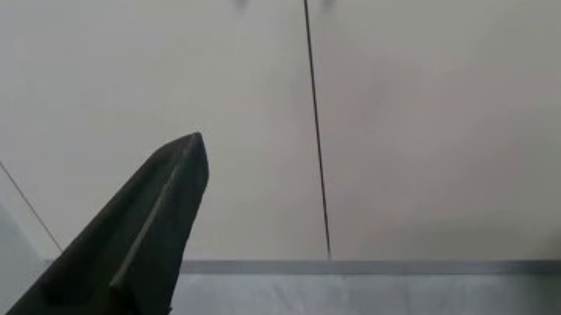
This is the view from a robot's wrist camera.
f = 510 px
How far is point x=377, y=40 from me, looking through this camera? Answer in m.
around 0.499 m
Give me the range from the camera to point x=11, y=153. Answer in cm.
around 65.1 cm
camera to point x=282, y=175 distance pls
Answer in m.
around 0.643 m
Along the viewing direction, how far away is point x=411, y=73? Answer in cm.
around 52.0 cm
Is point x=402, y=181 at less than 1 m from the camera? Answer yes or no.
yes
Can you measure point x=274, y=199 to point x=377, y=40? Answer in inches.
around 10.5 in
